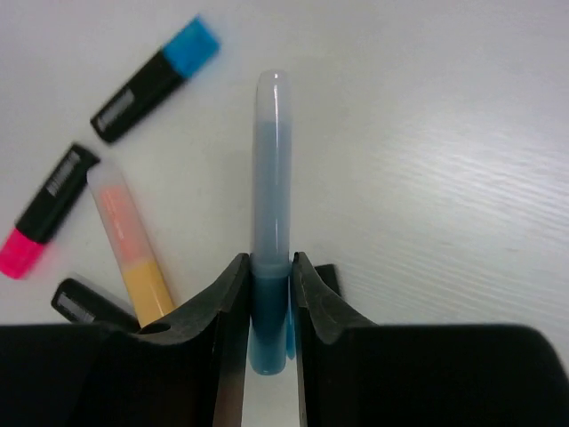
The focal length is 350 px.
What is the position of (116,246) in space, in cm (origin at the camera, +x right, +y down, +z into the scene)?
(-10.9, 2.0, 22.4)

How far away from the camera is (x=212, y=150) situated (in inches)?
8.95

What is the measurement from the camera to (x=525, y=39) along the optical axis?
7.67 inches

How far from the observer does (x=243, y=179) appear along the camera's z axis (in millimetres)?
222

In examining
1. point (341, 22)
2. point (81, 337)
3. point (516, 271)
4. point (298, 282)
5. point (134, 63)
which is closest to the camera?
point (81, 337)

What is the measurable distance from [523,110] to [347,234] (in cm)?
11.9

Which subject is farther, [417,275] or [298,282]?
[417,275]

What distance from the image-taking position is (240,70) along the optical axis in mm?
226

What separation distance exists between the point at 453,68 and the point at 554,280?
5.11 inches

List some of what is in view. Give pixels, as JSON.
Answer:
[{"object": "pale blue highlighter", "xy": [269, 177]}]

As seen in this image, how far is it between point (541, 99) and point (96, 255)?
291mm

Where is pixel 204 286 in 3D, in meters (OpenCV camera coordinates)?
(-0.052, 0.045, 0.224)

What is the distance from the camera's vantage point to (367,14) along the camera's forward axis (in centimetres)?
21.2

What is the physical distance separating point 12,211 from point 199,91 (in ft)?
0.546

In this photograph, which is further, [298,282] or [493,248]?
[493,248]

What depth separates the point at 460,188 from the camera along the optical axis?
0.648 feet

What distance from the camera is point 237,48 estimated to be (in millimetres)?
228

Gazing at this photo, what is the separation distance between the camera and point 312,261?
0.211 m
